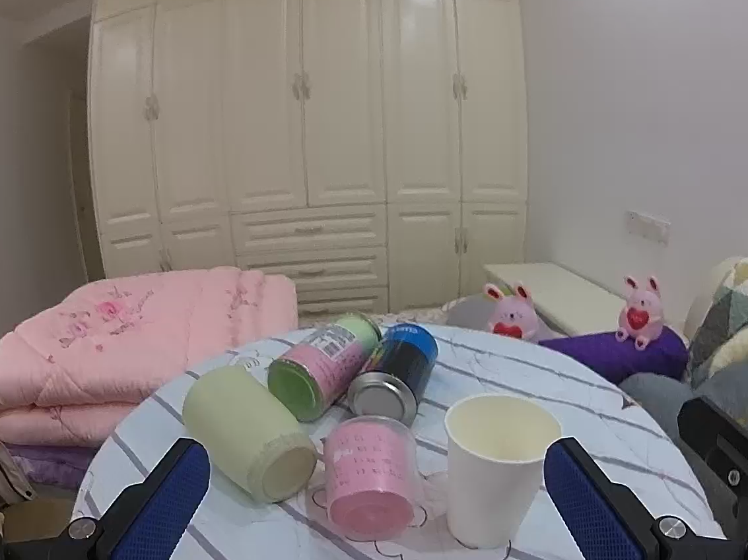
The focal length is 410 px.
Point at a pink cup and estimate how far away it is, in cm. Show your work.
Location: (370, 454)
Opposite edges: (326, 480), (419, 475)
Size in pixels = sqrt((419 - 326)**2 + (480 - 475)**2) = 93 px
Real size ~ 6.0 cm
Distance = focal length * real size / size in pixels = 410 * 6.0 / 93 = 26.5 cm
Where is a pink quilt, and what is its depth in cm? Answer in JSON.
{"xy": [72, 368], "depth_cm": 74.7}
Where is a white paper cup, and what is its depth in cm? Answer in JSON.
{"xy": [502, 436], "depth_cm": 25.7}
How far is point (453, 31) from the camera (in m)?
1.67
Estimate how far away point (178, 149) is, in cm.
174.0
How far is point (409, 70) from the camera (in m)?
1.74
